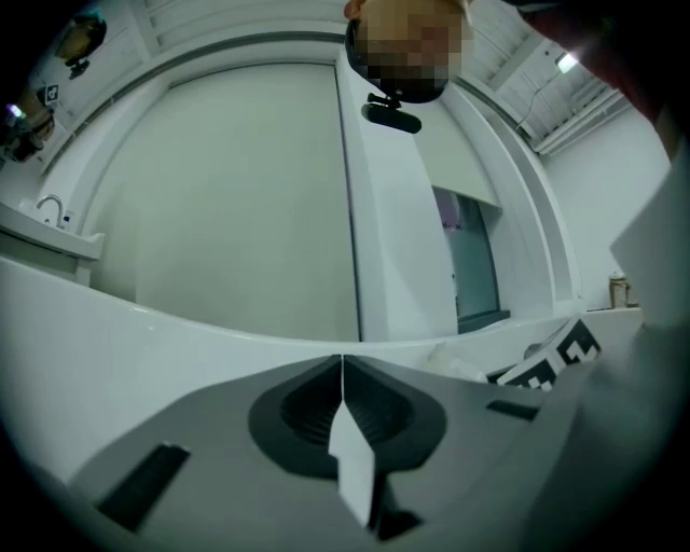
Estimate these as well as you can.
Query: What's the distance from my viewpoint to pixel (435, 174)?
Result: 0.649 metres
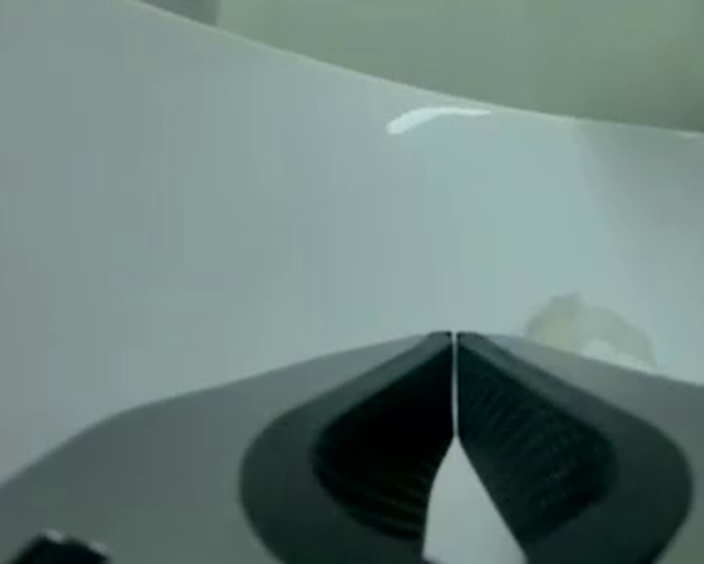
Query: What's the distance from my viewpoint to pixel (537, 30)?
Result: 0.368 metres
